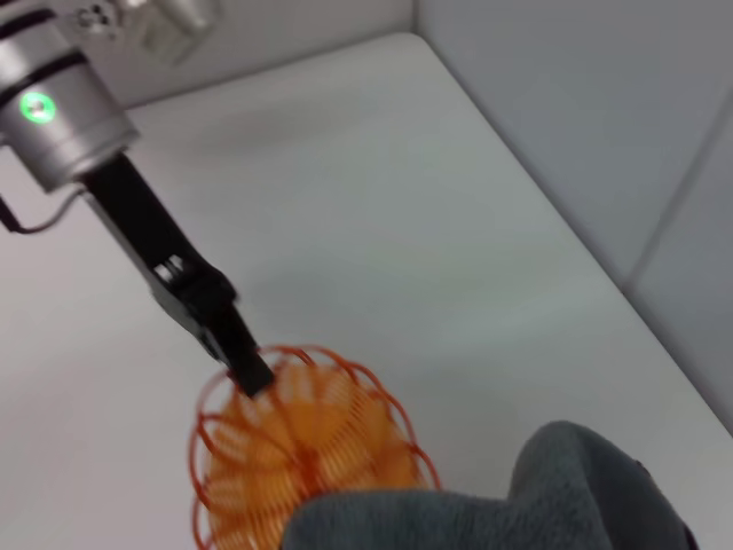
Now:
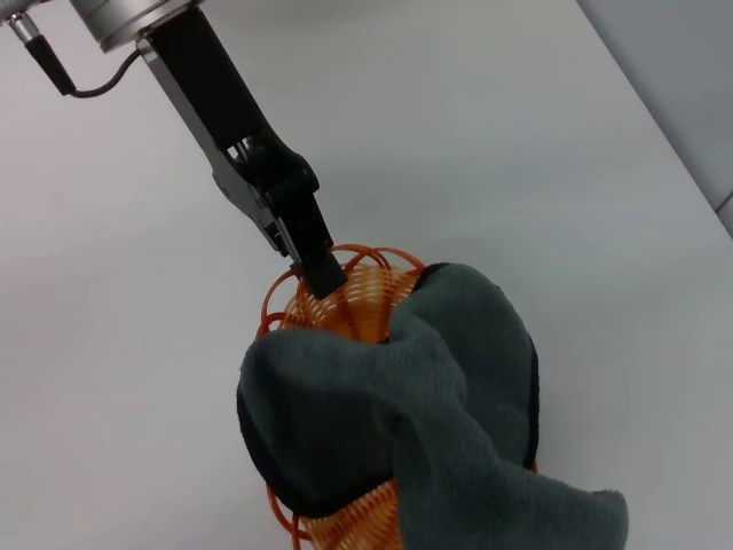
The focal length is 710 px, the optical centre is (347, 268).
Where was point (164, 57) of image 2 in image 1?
[97, 196]
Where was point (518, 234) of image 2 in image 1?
[446, 324]
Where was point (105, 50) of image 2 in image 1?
[47, 192]
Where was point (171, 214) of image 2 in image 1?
[122, 328]
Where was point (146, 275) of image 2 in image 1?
[99, 388]
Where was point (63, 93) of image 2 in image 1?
[10, 230]
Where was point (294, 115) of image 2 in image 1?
[236, 229]
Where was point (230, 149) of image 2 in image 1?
[159, 269]
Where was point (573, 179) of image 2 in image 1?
[491, 271]
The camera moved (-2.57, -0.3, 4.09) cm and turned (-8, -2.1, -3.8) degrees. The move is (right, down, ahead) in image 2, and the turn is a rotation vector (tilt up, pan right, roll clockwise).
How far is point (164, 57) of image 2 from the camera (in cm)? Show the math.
In image 1: (97, 196)
Lens distortion: small
Without the rotation = (97, 196) rotated by (8, 2.1, 3.8) degrees = (129, 79)
Parallax in x = 129 - 164 = -35 px
Pixels from centre = 129 - 347 = -218 px
Depth = (focal length * move right - pixels from centre * move ahead) / parallax = (710 * (-2.57) - (-218) * 4.09) / (-35) = (-1824.7 - (-891.62)) / (-35) = -933.08 / (-35) = 26.7 cm
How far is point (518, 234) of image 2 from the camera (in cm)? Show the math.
In image 1: (446, 324)
Lens distortion: small
Without the rotation = (446, 324) rotated by (8, 2.1, 3.8) degrees = (472, 232)
Parallax in x = 472 - 518 = -46 px
Pixels from centre = 472 - 347 = 125 px
Depth = (focal length * move right - pixels from centre * move ahead) / parallax = (710 * (-2.57) - 125 * 4.09) / (-46) = (-1824.7 - 511.25) / (-46) = -2335.95 / (-46) = 50.8 cm
